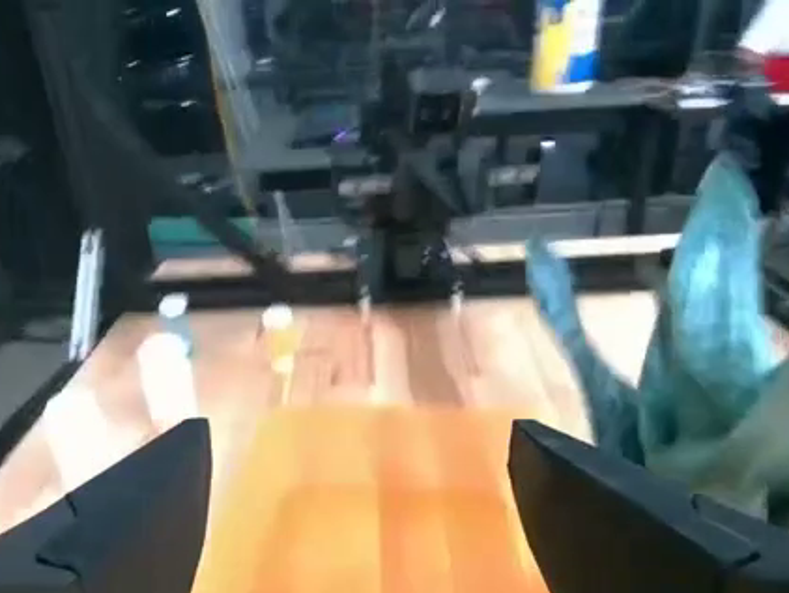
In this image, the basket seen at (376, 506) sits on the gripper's right.
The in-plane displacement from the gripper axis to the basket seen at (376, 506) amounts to 4cm right and 21cm down.
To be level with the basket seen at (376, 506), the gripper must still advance 27cm.
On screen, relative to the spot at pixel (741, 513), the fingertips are higher.
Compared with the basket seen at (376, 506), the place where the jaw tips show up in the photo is higher.
